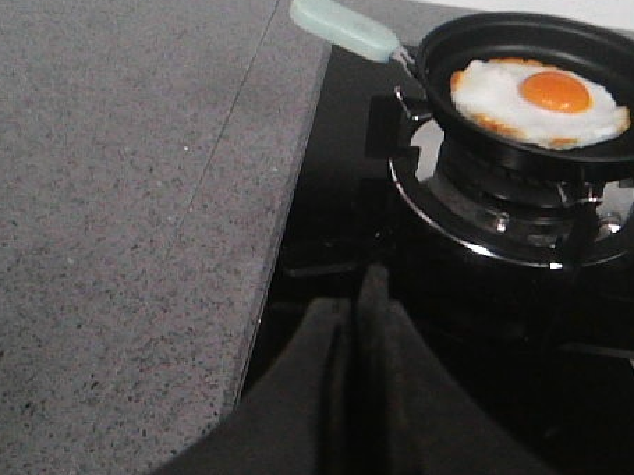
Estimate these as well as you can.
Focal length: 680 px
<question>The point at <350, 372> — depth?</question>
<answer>Approximately 0.100 meters.</answer>
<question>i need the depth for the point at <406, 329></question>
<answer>About 0.101 meters from the camera.</answer>
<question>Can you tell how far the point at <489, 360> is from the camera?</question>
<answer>Approximately 0.348 meters.</answer>
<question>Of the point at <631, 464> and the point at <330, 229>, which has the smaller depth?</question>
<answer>I'd say the point at <631, 464>.</answer>
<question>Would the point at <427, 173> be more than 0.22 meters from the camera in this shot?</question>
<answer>Yes.</answer>
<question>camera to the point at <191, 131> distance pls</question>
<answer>Roughly 0.477 meters from the viewpoint.</answer>
